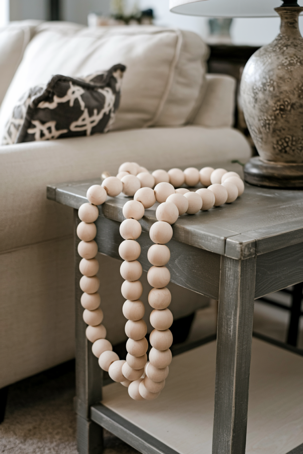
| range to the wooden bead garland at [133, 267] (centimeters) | 119.4 |
